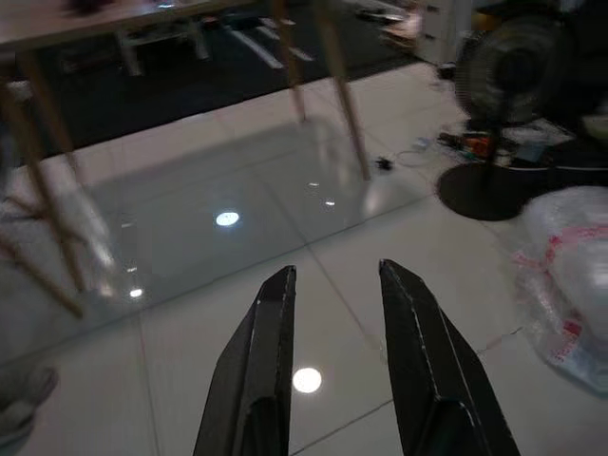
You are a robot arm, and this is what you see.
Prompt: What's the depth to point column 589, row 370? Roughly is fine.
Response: 84 centimetres

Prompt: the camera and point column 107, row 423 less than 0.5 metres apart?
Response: no

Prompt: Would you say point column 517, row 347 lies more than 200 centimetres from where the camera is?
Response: no

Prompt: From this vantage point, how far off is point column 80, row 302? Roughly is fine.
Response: 114 centimetres

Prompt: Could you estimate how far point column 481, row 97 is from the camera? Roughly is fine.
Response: 109 centimetres

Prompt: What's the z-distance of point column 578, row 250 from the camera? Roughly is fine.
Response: 85 centimetres

